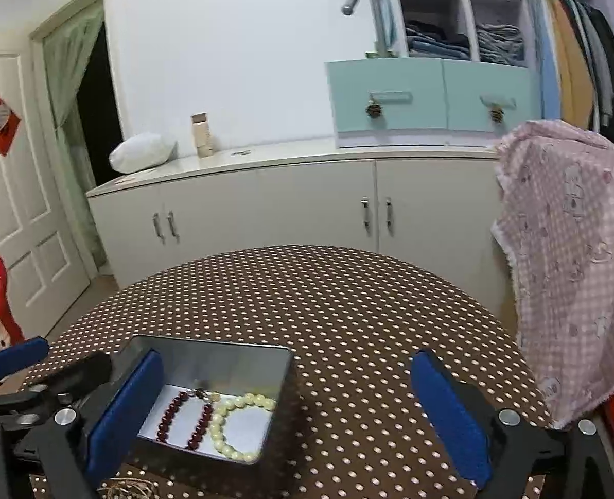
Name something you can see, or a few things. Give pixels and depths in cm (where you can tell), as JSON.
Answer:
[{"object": "metal tin", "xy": [281, 391], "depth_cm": 17.5}, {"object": "red bead bracelet", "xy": [183, 415]}, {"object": "bench", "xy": [365, 330], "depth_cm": 31.5}, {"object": "pale bead bracelet", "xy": [238, 422]}]

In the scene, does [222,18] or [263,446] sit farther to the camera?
[222,18]

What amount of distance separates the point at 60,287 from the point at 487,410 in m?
2.329

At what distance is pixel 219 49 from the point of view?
119.8 cm

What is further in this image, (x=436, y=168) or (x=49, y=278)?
(x=49, y=278)

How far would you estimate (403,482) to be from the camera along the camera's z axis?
0.164 metres

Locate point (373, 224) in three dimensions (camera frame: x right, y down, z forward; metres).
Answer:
(0.209, -0.079, 0.980)

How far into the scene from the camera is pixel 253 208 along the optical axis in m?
1.020

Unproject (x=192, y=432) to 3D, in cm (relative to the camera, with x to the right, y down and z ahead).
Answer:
(-9.0, 14.6, 21.3)

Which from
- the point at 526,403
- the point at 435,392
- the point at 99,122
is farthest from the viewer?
the point at 99,122

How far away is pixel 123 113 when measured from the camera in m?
1.390

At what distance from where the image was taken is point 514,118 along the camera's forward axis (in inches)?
32.16

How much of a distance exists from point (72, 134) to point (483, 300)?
275.8 centimetres

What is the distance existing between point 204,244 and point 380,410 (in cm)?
99.2

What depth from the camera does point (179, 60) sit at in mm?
1238

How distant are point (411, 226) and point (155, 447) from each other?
0.936 meters

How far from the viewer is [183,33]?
1173 mm

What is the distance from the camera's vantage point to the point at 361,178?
92.6 centimetres
